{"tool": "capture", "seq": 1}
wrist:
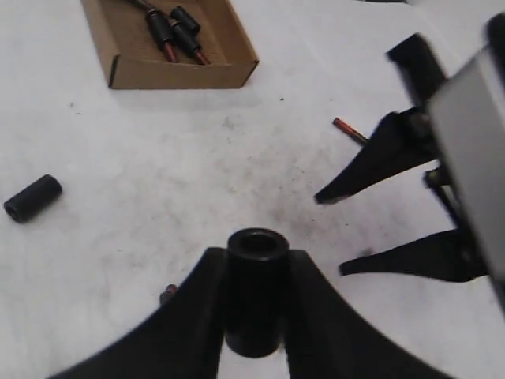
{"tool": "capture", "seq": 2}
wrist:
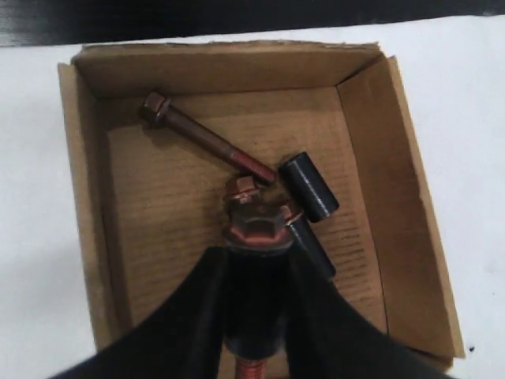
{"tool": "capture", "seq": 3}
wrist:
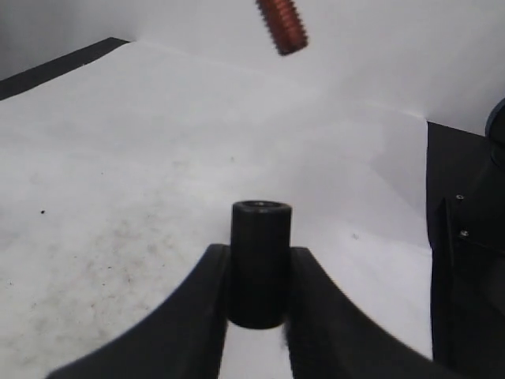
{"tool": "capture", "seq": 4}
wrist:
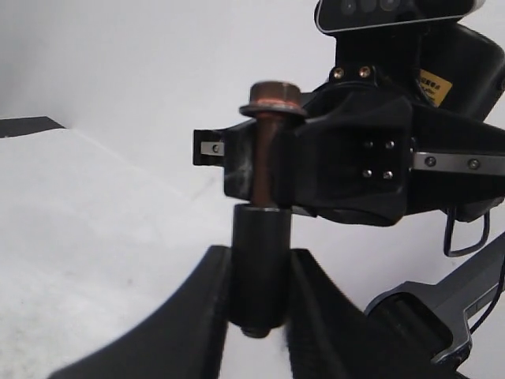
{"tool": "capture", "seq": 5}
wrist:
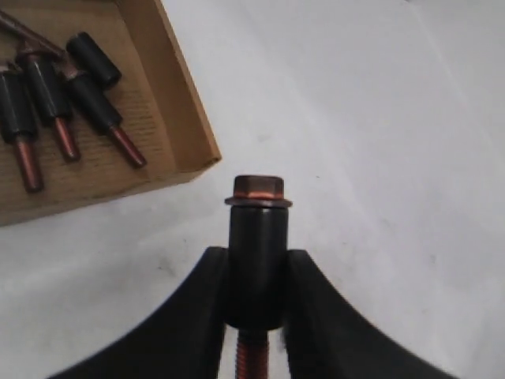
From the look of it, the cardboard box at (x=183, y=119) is 0.265 metres from the camera.
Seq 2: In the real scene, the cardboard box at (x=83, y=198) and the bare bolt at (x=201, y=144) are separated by 0.062 metres, point to point.
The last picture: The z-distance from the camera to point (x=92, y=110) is 0.239 metres.
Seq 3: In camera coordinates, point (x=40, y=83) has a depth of 0.607 metres.
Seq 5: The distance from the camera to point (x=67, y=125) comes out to 0.230 metres.
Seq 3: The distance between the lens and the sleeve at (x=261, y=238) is 0.108 metres.
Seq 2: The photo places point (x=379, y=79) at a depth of 0.194 metres.
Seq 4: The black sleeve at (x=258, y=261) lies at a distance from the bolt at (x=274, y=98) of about 0.046 metres.
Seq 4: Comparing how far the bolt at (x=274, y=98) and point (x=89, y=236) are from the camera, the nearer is the bolt at (x=274, y=98).
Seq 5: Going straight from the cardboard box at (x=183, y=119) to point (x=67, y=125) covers 0.071 metres.
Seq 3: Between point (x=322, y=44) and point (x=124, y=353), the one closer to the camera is point (x=124, y=353).
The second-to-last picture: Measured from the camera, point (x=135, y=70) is 0.758 metres away.
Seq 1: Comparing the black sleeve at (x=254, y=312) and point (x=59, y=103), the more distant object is point (x=59, y=103).
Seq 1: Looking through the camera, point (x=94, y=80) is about 0.357 metres away.
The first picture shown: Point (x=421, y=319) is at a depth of 0.366 metres.
